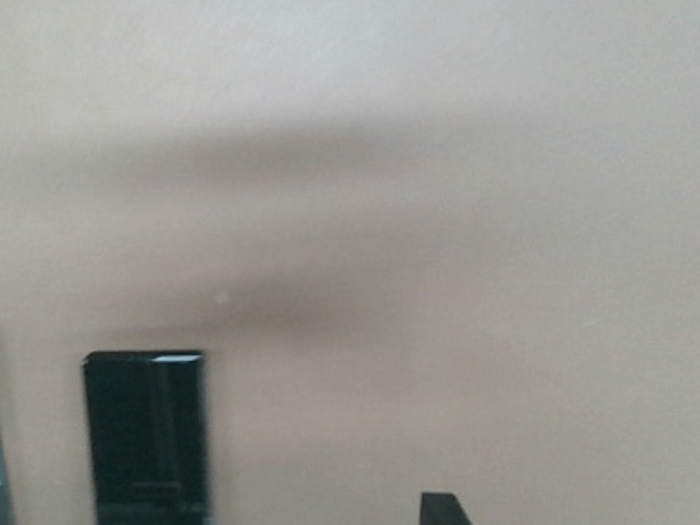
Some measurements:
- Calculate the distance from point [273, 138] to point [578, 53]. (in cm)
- I get 16.7 cm.
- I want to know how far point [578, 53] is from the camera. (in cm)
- Roughly 38.2 cm.
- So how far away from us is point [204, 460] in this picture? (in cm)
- Around 41.1 cm.
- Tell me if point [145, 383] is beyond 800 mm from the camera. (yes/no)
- no
